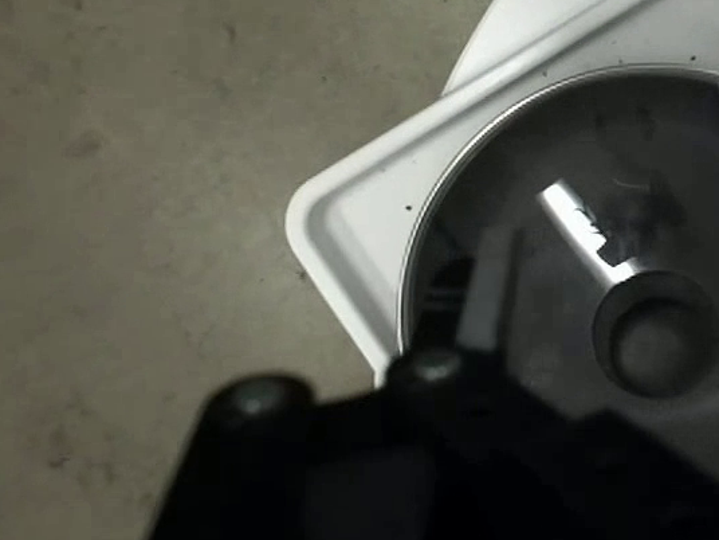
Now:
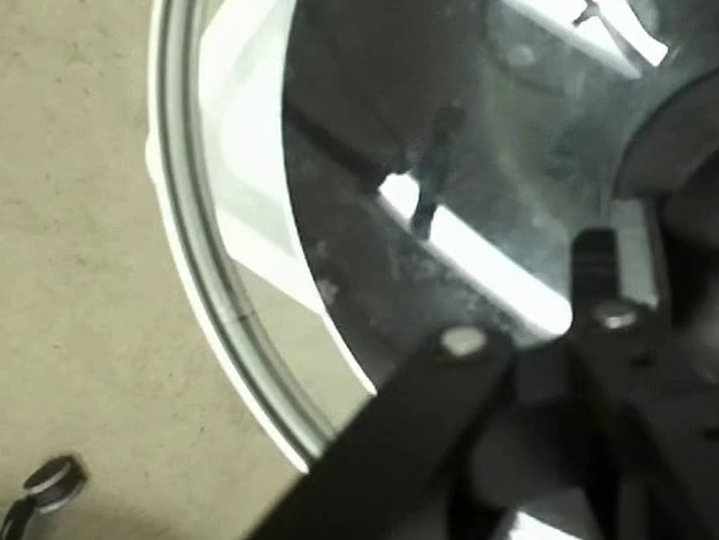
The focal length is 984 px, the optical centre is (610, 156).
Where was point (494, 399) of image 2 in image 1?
on the gripper
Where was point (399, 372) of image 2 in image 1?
on the gripper
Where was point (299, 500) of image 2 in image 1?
on the gripper
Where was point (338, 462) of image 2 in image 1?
on the gripper
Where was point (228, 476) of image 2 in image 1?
out of view
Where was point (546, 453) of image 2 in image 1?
on the gripper
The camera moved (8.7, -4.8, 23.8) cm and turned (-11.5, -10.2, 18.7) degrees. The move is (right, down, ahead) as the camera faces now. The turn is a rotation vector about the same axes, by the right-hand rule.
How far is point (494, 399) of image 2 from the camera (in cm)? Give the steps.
In image 1: it moves with the camera, so can't triangulate
Depth by eye ~ 11.0 cm
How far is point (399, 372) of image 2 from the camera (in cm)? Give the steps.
In image 1: it moves with the camera, so can't triangulate
Depth by eye ~ 11.3 cm
